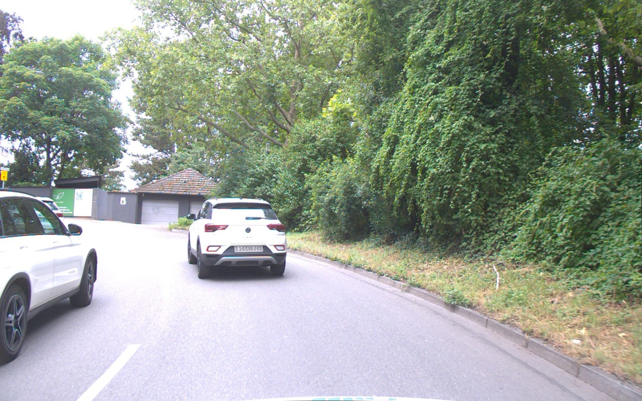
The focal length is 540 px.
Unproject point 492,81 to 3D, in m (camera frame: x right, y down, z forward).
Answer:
(3.21, -2.12, 10.39)

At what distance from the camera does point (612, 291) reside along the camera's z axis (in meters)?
6.67

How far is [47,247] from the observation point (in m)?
6.30

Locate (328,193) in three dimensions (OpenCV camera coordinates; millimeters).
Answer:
(95, -106, 19191)

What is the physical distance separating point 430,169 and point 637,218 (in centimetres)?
429

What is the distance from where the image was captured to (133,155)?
49.4 metres

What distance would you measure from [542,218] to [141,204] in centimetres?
3359

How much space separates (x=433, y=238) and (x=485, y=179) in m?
2.05

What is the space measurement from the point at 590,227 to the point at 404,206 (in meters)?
6.76

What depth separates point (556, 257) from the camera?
321 inches

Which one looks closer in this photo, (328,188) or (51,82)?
(328,188)

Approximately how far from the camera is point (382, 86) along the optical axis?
13.7m

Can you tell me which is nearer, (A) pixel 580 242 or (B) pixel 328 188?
(A) pixel 580 242

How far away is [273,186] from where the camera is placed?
832 inches

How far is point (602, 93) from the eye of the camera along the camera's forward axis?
20783mm

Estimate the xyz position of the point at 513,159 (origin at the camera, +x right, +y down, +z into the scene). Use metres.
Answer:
(3.57, -0.69, 10.31)

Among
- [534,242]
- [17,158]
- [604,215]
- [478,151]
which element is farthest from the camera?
[17,158]

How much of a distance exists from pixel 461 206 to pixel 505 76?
2.83 m

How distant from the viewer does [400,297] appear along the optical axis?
8.66 meters

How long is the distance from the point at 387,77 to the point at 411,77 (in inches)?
71.0

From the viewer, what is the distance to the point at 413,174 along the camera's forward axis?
459 inches

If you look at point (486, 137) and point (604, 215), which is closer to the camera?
point (604, 215)

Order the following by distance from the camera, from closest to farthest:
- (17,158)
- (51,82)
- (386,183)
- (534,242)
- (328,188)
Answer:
(534,242) → (386,183) → (328,188) → (51,82) → (17,158)
